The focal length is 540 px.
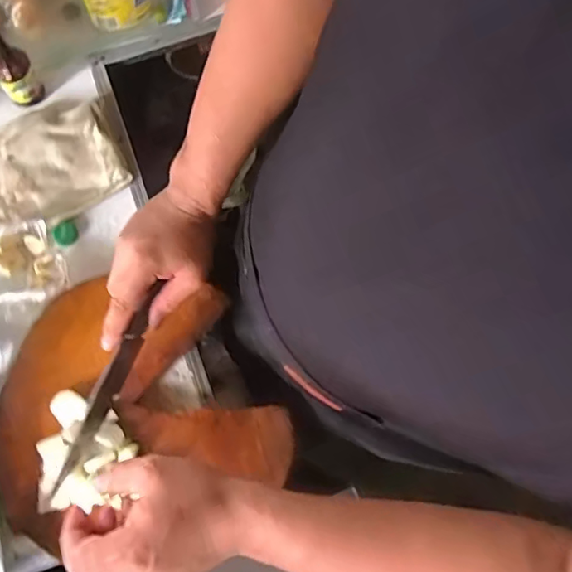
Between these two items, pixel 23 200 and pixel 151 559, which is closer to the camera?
pixel 151 559

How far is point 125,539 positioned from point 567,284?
34.7 centimetres

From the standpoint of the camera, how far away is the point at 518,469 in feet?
0.943

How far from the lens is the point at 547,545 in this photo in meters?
0.384

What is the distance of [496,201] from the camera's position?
0.819 feet

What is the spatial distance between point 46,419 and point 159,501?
238mm

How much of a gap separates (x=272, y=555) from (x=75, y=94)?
0.602 meters

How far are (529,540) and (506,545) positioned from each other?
0.050ft

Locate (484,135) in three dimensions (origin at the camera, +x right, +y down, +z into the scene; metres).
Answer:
(0.085, -0.066, 0.242)

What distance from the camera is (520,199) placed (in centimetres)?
23.8

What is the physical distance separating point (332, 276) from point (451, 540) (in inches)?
7.90

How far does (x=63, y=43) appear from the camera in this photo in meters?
0.690

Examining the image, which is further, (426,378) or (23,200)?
(23,200)

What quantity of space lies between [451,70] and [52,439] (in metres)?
0.522

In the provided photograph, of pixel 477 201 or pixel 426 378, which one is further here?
pixel 426 378

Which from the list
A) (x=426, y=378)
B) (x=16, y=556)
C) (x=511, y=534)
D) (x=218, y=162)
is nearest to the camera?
(x=426, y=378)

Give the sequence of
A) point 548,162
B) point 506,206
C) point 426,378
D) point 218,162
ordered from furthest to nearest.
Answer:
1. point 218,162
2. point 426,378
3. point 506,206
4. point 548,162

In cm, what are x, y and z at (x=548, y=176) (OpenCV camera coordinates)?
(10.2, -4.4, 22.3)

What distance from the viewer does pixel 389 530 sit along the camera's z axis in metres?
0.409

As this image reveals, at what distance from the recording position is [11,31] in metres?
0.615

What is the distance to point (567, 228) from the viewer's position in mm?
223

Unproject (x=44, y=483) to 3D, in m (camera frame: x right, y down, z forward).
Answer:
(-0.251, 0.203, 0.552)

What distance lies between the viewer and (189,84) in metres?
1.078
